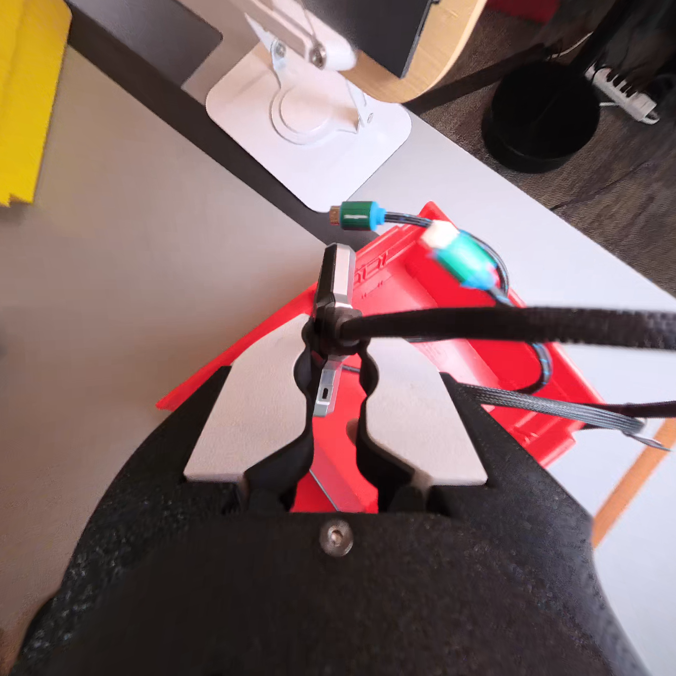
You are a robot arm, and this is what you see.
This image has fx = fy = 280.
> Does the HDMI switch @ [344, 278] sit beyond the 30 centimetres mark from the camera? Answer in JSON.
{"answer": false}
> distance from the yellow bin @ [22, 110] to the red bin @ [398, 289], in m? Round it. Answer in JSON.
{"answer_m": 0.49}
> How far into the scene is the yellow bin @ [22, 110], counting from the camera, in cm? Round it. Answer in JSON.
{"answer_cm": 33}
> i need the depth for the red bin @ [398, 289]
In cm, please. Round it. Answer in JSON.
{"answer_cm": 33}
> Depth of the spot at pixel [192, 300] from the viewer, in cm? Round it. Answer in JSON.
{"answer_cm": 34}
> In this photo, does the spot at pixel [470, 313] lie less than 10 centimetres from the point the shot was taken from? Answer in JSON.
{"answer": true}
